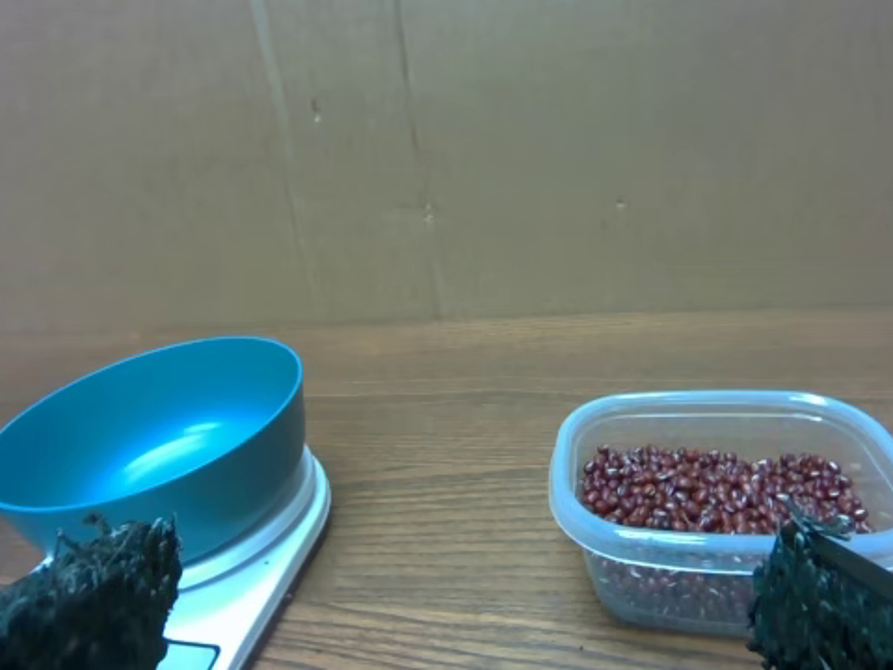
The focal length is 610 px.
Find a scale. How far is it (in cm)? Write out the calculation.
Pixel: (235, 583)
Endpoints: (217, 549), (288, 593)
Size in the image = √((288 − 217)² + (593 − 549)²) = 84 px
Real size ≈ 4.4 cm
Distance = focal length × real size / size in the image = 610 × 4.4 / 84 = 32.0 cm
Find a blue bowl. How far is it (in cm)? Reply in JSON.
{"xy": [166, 438], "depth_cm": 40.2}
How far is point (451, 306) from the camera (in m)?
0.654
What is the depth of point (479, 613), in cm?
30.9
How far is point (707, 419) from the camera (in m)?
0.334
